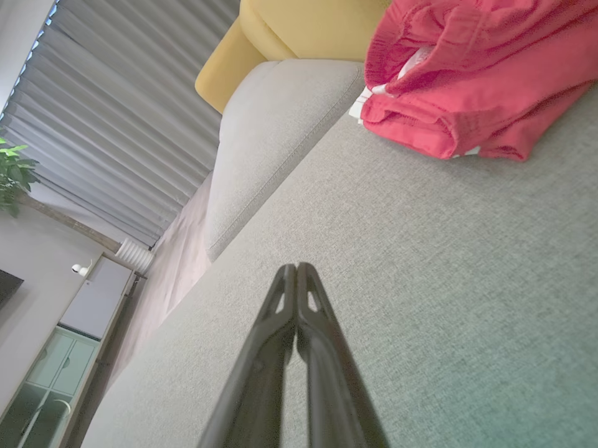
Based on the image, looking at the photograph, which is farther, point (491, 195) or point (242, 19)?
point (242, 19)

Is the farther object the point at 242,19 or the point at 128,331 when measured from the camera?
the point at 128,331

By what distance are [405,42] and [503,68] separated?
8.1 centimetres

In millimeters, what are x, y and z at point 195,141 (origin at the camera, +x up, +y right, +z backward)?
(961, -1213, -3648)

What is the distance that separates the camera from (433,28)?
18.3cm

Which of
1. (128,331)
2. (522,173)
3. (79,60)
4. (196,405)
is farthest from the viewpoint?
(79,60)

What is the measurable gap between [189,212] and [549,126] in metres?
3.463

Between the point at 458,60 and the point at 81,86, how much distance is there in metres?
4.073

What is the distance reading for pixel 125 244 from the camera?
10.709 feet

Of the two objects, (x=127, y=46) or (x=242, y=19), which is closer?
(x=242, y=19)

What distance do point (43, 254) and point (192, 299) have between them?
10.744ft

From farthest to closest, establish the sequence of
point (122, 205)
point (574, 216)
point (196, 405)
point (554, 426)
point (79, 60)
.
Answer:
point (122, 205)
point (79, 60)
point (196, 405)
point (574, 216)
point (554, 426)

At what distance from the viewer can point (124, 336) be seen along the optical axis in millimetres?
2436

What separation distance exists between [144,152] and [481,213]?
13.140 ft

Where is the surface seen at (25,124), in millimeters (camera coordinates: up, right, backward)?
(1083, -2942, -3245)

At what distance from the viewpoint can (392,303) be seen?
17.1 centimetres

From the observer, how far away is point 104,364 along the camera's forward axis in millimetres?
2358

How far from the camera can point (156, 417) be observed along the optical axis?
0.301m

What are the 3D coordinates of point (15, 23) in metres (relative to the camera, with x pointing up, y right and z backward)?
(1.920, -2.706, -2.868)

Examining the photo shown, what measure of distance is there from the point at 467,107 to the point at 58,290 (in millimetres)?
3376

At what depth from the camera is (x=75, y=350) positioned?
2.032 m

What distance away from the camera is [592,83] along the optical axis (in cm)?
15.4

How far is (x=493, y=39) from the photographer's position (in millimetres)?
154
